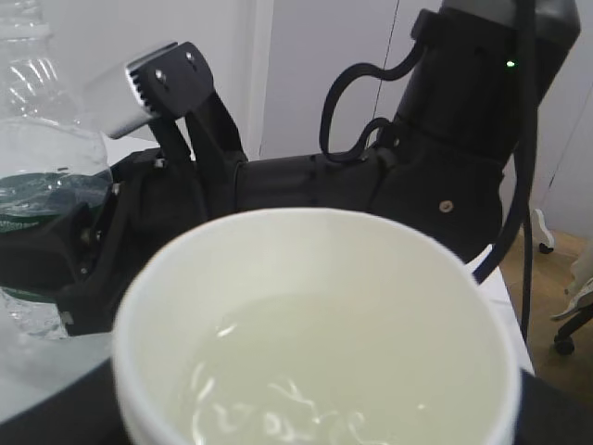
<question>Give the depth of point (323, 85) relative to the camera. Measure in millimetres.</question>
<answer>Depth: 1492 millimetres.</answer>
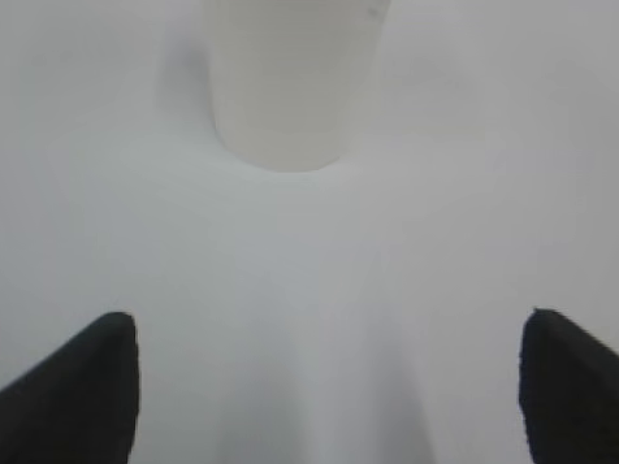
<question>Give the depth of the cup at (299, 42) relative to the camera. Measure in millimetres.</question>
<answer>Depth: 181 millimetres.</answer>
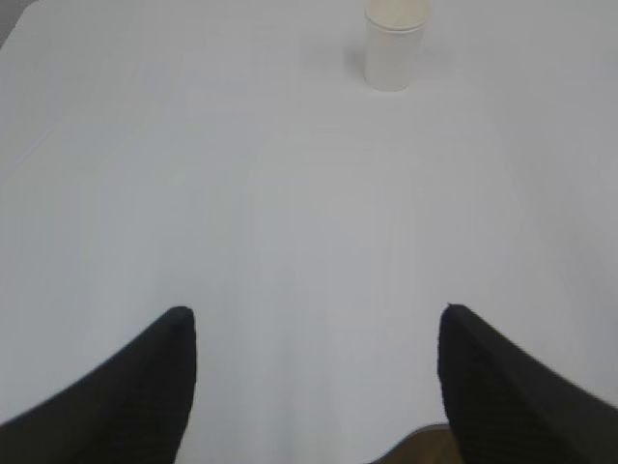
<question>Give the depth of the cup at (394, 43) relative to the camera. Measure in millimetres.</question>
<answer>Depth: 492 millimetres.</answer>
